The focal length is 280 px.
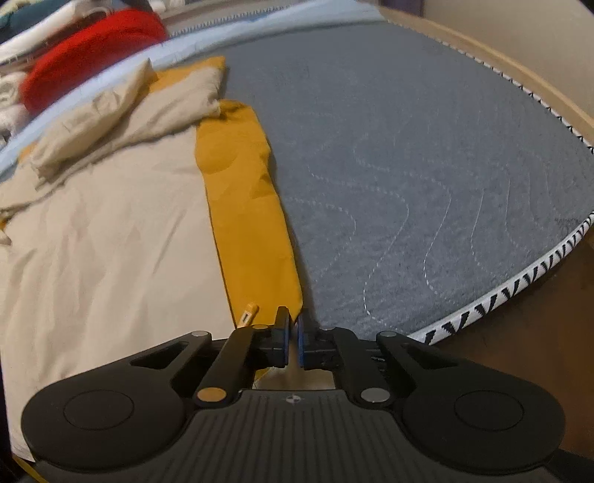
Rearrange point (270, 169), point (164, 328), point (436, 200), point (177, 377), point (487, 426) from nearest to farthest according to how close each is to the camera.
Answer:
point (487, 426) → point (177, 377) → point (164, 328) → point (436, 200) → point (270, 169)

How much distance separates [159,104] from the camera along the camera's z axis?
369 millimetres

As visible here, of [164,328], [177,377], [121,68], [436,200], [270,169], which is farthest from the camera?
[121,68]

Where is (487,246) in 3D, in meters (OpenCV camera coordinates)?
(0.169, -0.003, 0.201)

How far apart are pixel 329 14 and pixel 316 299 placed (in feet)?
3.122

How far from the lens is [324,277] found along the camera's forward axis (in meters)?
0.200

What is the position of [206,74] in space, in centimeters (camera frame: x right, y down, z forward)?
(-15.9, -31.4, 41.0)

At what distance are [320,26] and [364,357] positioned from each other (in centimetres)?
95.7

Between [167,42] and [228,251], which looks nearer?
[228,251]

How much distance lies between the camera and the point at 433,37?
58.7cm

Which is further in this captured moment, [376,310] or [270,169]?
[270,169]

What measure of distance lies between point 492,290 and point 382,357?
16.1cm

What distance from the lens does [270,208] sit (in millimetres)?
216

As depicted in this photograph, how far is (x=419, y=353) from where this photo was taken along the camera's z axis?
0.077m

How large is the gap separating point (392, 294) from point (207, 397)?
0.160 metres

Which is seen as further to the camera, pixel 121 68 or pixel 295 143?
pixel 121 68

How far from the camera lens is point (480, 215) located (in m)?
0.219

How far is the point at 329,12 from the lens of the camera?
67.7 cm

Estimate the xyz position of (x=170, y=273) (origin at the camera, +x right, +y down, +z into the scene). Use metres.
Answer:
(-0.098, 0.019, 0.203)

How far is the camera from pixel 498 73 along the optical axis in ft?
1.420

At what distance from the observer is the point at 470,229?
211mm

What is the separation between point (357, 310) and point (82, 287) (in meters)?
0.244

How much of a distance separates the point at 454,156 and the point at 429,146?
0.032m
